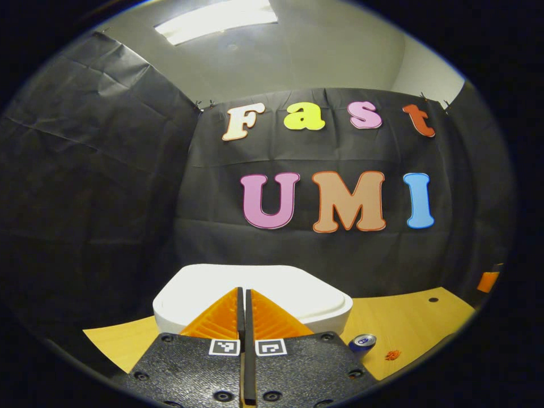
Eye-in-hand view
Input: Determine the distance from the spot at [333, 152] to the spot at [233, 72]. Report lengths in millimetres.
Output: Just about 1678mm.
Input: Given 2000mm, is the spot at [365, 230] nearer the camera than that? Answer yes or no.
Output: yes
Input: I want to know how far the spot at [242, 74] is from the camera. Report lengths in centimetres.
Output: It's 148cm away.
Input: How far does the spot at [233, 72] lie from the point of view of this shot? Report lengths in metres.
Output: The camera is 1.45m from the spot at [233, 72].
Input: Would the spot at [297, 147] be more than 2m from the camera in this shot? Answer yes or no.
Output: no
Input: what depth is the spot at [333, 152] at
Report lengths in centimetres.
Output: I'd say 77cm.
